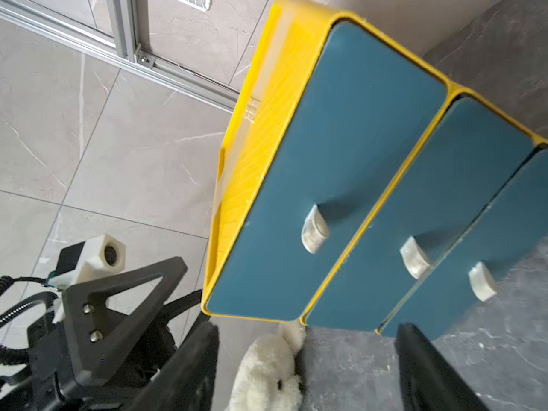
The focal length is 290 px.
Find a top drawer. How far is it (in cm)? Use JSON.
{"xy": [370, 103], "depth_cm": 13.3}
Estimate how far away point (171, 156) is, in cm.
57.9
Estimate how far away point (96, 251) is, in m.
0.257
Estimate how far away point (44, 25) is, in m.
0.499
